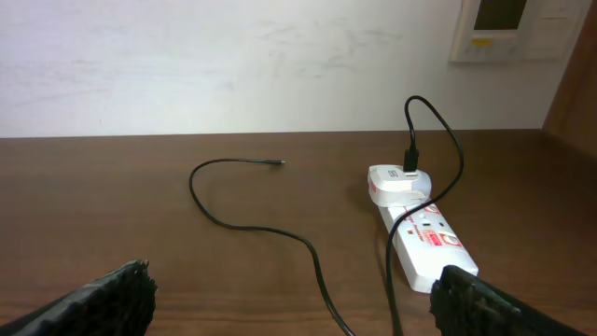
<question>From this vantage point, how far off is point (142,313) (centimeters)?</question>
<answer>Close to 8.9 cm.</answer>
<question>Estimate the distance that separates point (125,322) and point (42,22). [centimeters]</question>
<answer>About 64.5 cm apart.</answer>
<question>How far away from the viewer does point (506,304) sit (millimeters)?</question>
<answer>Around 66 mm.</answer>
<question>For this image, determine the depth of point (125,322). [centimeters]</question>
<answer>It's 8.2 cm away.</answer>
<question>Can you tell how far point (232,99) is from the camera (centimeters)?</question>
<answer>Around 59.2 cm.</answer>
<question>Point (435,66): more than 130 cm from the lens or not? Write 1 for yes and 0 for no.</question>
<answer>0</answer>
